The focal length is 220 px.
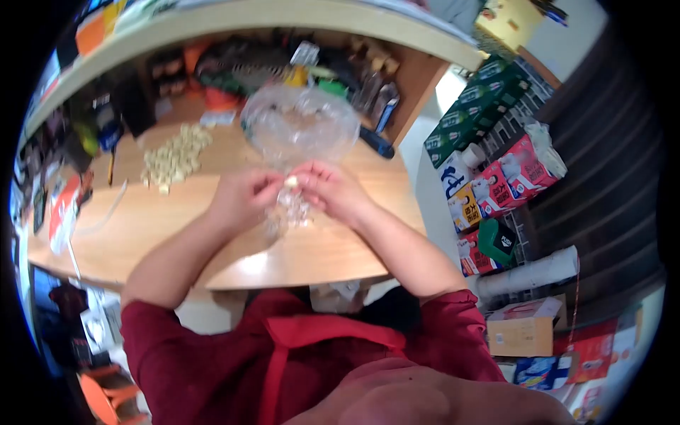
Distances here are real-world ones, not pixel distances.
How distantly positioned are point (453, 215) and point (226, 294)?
58.37 inches

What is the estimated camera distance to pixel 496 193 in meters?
1.031

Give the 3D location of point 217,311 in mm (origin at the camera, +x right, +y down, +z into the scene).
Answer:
(-578, 440, 821)

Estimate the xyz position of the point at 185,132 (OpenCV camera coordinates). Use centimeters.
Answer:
(-33.7, -17.9, 35.0)

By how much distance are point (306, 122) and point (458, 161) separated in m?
1.280

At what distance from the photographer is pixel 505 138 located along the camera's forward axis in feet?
3.575

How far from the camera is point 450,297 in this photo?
0.290 meters

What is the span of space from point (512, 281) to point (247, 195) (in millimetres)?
1398

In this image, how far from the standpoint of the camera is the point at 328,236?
13.95 inches

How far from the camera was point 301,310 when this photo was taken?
484mm

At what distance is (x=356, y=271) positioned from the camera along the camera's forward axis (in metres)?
0.343

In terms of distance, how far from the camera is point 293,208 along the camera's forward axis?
358 mm

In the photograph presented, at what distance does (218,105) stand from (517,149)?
1.335 m

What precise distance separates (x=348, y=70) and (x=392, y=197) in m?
0.304

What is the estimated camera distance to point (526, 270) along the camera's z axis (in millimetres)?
890

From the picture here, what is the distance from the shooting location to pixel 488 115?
1.090 meters

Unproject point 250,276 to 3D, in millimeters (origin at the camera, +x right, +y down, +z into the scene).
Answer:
(-137, 90, 298)

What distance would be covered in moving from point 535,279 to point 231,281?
55.24 inches
